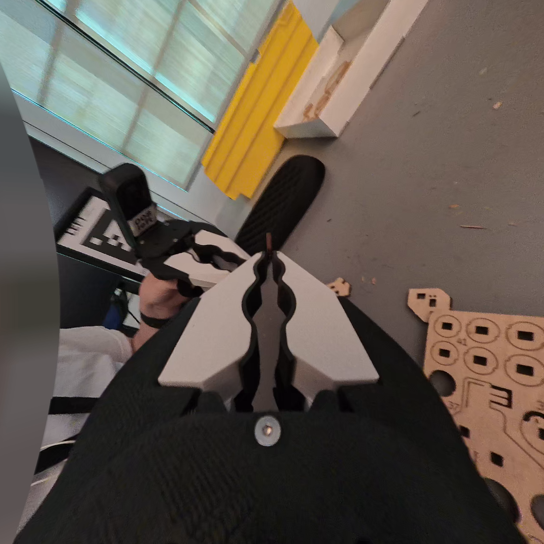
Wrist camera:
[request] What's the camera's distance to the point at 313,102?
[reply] 37.7 cm
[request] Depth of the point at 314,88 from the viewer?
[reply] 39.4 cm
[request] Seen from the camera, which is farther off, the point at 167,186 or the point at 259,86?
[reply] the point at 167,186
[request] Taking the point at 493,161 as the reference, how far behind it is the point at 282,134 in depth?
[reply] 29.0 cm
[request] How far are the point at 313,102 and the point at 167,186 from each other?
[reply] 258.1 cm
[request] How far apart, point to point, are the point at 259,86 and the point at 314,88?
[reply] 9.8 cm
